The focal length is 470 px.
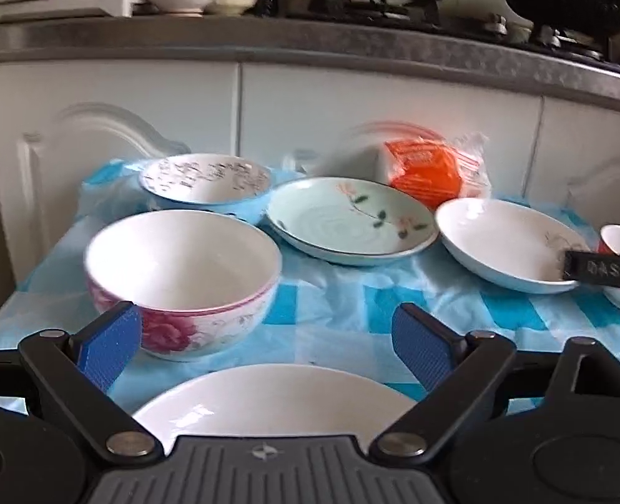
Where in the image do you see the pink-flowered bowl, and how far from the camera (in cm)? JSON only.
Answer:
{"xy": [182, 282], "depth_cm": 35.8}

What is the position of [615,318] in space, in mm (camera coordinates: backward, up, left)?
(-383, -74, -301)

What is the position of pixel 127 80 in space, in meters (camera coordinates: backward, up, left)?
(-0.576, 0.233, 0.252)

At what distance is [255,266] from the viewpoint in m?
0.344

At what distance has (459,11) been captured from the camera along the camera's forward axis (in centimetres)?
92.0

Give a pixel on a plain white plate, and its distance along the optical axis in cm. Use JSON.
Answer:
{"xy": [275, 397], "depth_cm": 27.3}

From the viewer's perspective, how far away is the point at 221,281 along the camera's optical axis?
0.353 m

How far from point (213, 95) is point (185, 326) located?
407mm

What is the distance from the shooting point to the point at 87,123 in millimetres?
612

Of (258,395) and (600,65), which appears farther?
(600,65)

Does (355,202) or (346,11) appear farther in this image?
(346,11)

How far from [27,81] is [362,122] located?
506 millimetres

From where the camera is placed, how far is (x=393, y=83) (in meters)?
0.558

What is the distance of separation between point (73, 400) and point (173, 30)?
0.560 m

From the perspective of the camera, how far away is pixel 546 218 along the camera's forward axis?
0.501 m

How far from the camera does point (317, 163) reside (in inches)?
24.56

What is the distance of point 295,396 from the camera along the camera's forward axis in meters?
0.274

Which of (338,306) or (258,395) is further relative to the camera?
(338,306)

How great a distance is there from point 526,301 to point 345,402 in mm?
232
